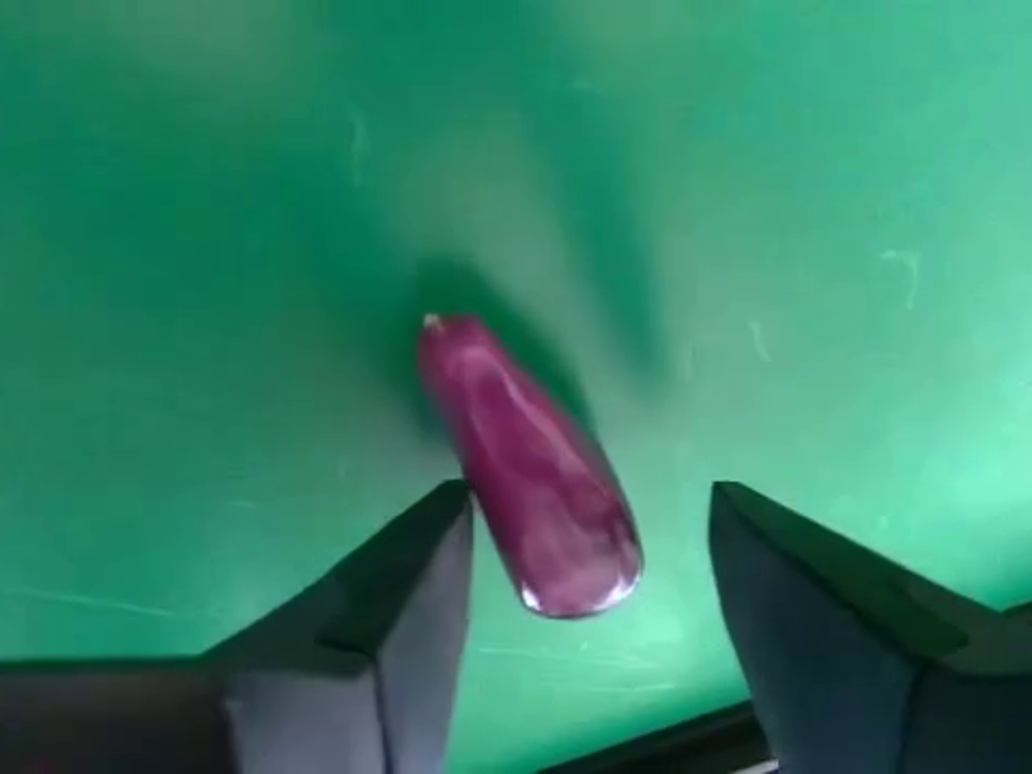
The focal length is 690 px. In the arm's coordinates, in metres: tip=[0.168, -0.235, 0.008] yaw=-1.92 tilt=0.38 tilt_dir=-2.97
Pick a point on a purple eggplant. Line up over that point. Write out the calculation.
Purple eggplant: at (532, 461)
Spot straight below the gripper: (591, 507)
Error right in the image ~ -0.011 m
Error up in the image ~ 0.016 m
Image right, in the arm's axes = (cos(yaw), sin(yaw)) = (cos(-1.92), sin(-1.92)) = (-0.342, -0.940)
Image up, in the arm's axes = (-sin(yaw), cos(yaw)) = (0.940, -0.342)
Move = error right * image right + error up * image up = -0.011 * (-0.342, -0.940) + 0.016 * (0.940, -0.342) = (0.019, 0.005) m
Goal = tip + move = (0.168, -0.235) + (0.019, 0.005) = (0.187, -0.230) m
Length of the move = sqrt(0.019**2 + 0.005**2) = 0.01965 m
Lined up before the move (within 0.02 m)? 0.01965 < 0.02, so yes
